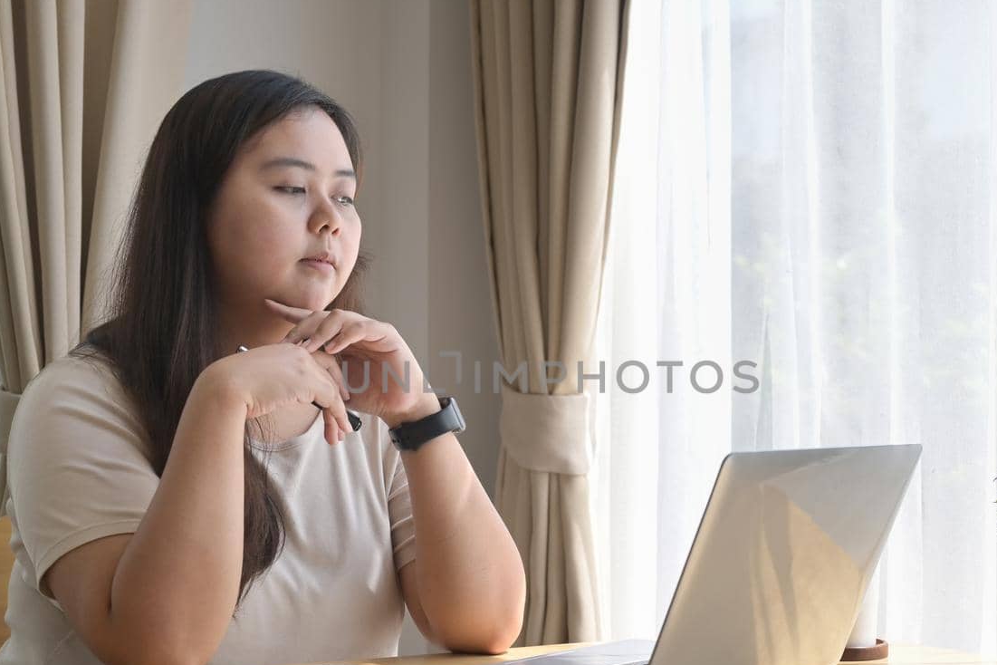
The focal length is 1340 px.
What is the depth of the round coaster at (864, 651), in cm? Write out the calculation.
Opposite edges: (842, 655), (889, 650)
Real span ≈ 5.0 cm
Span in pixels = √((889 − 842)² + (655 − 650)²) = 47 px
Distance from the camera = focal length × real span / span in pixels = 1340 × 5.0 / 47 = 142.6 cm
